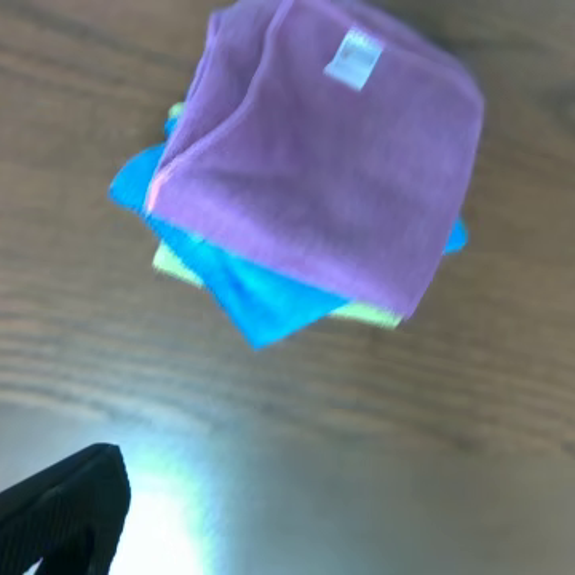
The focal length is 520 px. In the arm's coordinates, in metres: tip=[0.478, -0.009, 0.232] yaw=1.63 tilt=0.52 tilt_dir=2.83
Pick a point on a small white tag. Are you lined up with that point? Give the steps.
Small white tag: pixel (358, 55)
Going straight down, the gripper lands at: (279, 351)
Error right in the image ≈ 0.032 m
Error up in the image ≈ 0.154 m
Image right, in the arm's axes = (cos(yaw), sin(yaw)) = (cos(1.63), sin(1.63)) = (-0.059, 0.998)
Image up, in the arm's axes = (-sin(yaw), cos(yaw)) = (-0.998, -0.059)
Move = error right · image right + error up · image up = 0.032 · (-0.059, 0.998) + 0.154 · (-0.998, -0.059) = (-0.156, 0.023) m
Target = tip + move = (0.478, -0.009) + (-0.156, 0.023) = (0.322, 0.014) m
Distance to move = √((-0.156)² + 0.023²) = 0.158 m
Lined up (within 0.02 m)? 0.158 ≥ 0.02, so no
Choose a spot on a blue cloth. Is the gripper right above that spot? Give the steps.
Blue cloth: pixel (272, 304)
Going straight down, the gripper lands at: (279, 351)
Error right in the image ≈ -0.007 m
Error up in the image ≈ 0.029 m
Image right, in the arm's axes = (cos(yaw), sin(yaw)) = (cos(1.63), sin(1.63)) = (-0.059, 0.998)
Image up, in the arm's axes = (-sin(yaw), cos(yaw)) = (-0.998, -0.059)
Move = error right · image right + error up · image up = -0.007 · (-0.059, 0.998) + 0.029 · (-0.998, -0.059) = (-0.029, -0.009) m
Target = tip + move = (0.478, -0.009) + (-0.029, -0.009) = (0.449, -0.018) m
Distance to move = √((-0.029)² + (-0.009)²) = 0.030 m
Lined up (within 0.02 m)? 0.030 ≥ 0.02, so no
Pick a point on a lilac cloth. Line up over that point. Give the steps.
Lilac cloth: pixel (315, 170)
Going straight down, the gripper lands at: (279, 351)
Error right in the image ≈ 0.012 m
Error up in the image ≈ 0.095 m
Image right, in the arm's axes = (cos(yaw), sin(yaw)) = (cos(1.63), sin(1.63)) = (-0.059, 0.998)
Image up, in the arm's axes = (-sin(yaw), cos(yaw)) = (-0.998, -0.059)
Move = error right · image right + error up · image up = 0.012 · (-0.059, 0.998) + 0.095 · (-0.998, -0.059) = (-0.096, 0.006) m
Target = tip + move = (0.478, -0.009) + (-0.096, 0.006) = (0.382, -0.003) m
Distance to move = √((-0.096)² + 0.006²) = 0.096 m
Lined up before the move (within 0.02 m)? 0.096 ≥ 0.02, so no
